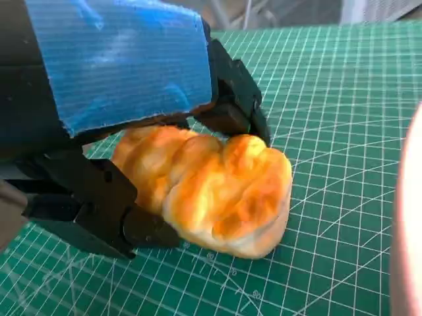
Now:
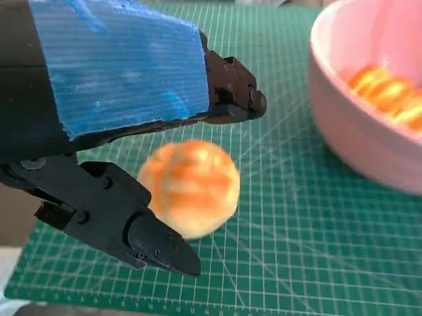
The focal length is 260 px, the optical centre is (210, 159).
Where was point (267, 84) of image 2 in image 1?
[319, 191]
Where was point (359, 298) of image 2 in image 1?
out of view
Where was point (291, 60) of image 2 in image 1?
[383, 138]
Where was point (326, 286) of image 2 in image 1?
out of view
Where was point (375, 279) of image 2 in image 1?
out of view
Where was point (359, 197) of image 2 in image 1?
out of view
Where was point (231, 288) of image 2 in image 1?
out of view
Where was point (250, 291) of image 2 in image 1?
out of view
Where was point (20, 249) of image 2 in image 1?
out of view
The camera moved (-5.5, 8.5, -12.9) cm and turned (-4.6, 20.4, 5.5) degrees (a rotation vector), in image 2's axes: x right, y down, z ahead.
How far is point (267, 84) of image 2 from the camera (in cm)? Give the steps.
Same point in image 1: (319, 191)
Lens distortion: small
Without the rotation = (319, 191) rotated by (4.6, -20.4, -5.5) degrees = (222, 163)
Shift in y = 163 - 84 = 79 px
Pixels from centre = 163 - 159 = 4 px
Depth = (focal length * move down - pixels from centre * move ahead) / shift = (260 * 8.5 - 4 * (-12.9)) / 79 = (2210 - (-51.6)) / 79 = 2261.6 / 79 = 28.6 cm
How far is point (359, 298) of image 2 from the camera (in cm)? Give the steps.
Same point in image 1: out of view, so can't triangulate
Estimated depth ~ 16.8 cm
